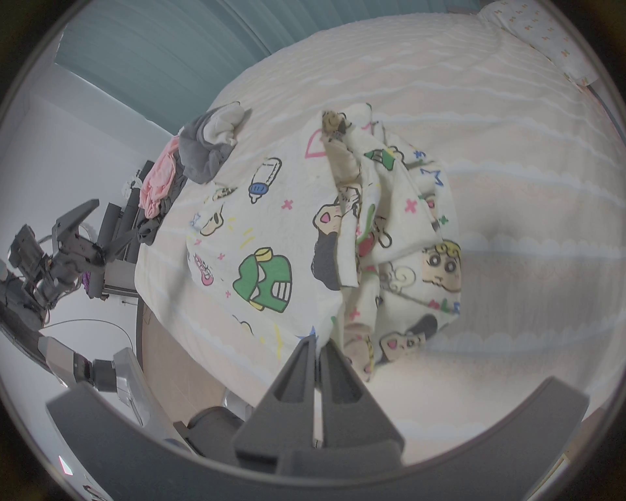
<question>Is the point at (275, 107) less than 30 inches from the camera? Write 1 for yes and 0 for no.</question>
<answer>1</answer>
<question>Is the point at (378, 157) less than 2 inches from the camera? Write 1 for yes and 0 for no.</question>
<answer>0</answer>
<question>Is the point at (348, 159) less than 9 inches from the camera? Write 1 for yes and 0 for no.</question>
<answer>1</answer>
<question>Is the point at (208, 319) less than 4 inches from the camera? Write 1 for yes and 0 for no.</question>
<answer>0</answer>
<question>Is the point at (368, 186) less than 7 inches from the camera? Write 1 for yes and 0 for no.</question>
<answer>1</answer>
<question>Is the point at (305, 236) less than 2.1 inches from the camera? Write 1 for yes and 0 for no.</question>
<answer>0</answer>
